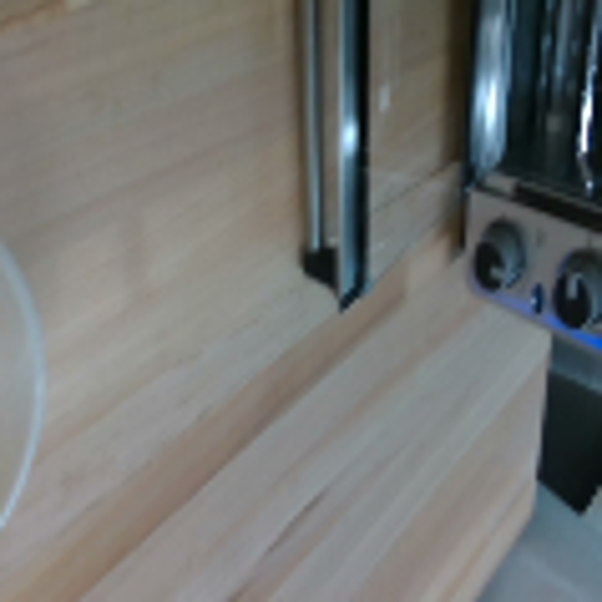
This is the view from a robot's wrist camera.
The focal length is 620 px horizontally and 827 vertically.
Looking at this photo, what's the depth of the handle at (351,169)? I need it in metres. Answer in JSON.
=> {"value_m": 0.374}
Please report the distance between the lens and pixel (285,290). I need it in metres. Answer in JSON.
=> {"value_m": 0.415}
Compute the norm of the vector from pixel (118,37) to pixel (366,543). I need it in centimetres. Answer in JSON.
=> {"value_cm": 38.8}
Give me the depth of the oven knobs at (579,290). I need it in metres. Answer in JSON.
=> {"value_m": 0.449}
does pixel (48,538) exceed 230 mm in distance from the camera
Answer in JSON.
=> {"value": true}
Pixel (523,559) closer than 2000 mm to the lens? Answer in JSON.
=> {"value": true}
